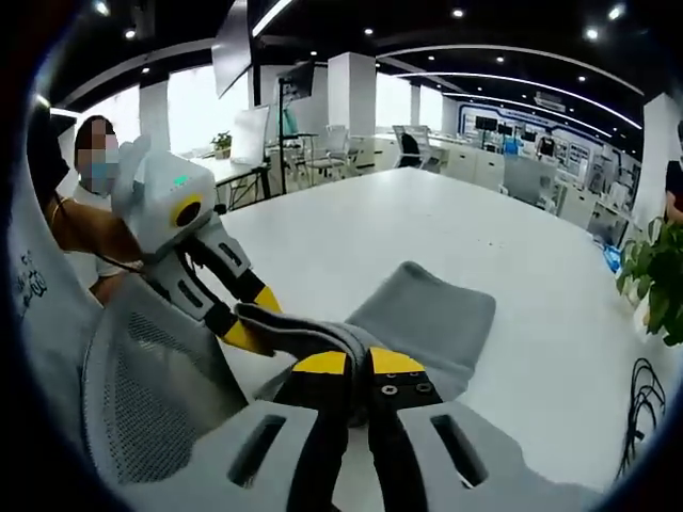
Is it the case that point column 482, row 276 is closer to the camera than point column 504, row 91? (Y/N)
Y.
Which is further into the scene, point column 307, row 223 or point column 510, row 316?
point column 307, row 223
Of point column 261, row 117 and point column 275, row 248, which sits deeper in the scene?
point column 261, row 117
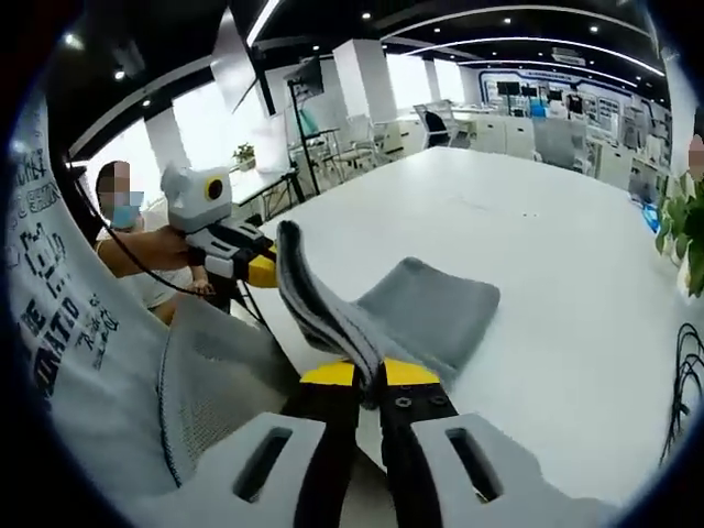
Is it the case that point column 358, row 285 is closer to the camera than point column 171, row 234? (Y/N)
N.
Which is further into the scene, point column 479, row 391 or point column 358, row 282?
point column 358, row 282
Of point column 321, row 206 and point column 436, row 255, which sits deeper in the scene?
point column 321, row 206
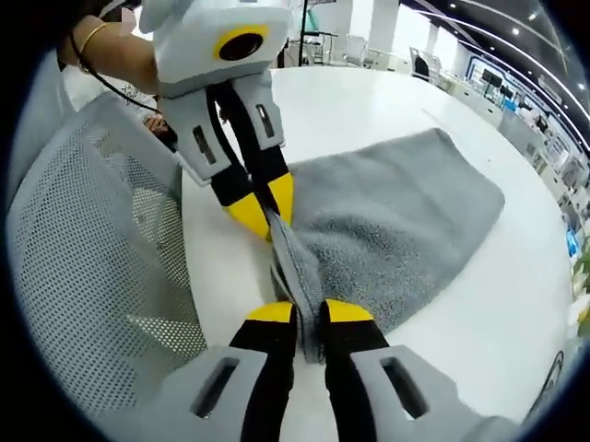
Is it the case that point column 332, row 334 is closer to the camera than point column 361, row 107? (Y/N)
Y.
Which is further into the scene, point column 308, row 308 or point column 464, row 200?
point column 464, row 200
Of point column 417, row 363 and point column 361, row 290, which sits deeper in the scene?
point column 361, row 290
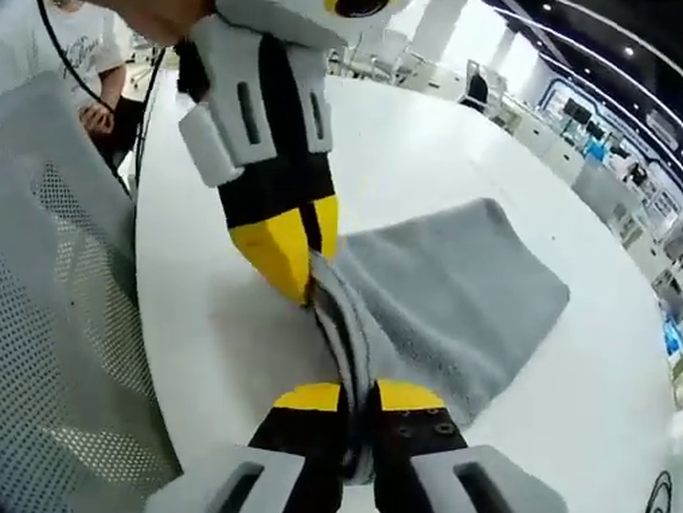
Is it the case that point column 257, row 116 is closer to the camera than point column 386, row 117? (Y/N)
Y.
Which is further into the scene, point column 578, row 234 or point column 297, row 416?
point column 578, row 234
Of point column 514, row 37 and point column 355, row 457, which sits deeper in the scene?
point column 514, row 37
